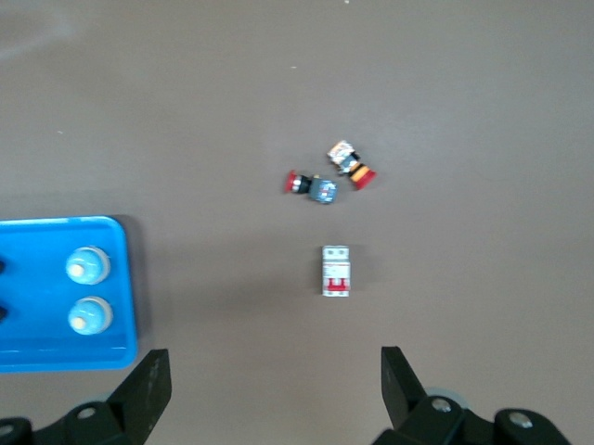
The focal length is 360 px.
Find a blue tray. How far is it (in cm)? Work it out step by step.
Position in the image: (38, 292)
Endpoints: (64, 218), (68, 369)
Size in the image = √((68 - 64)² + (369 - 218)²) = 151 px
Actual size ≈ 26.5 cm
Depth = focal length × actual size / size in the image = 360 × 26.5 / 151 = 63.2 cm
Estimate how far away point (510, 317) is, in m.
0.59
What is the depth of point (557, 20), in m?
0.54
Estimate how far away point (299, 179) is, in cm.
55.4
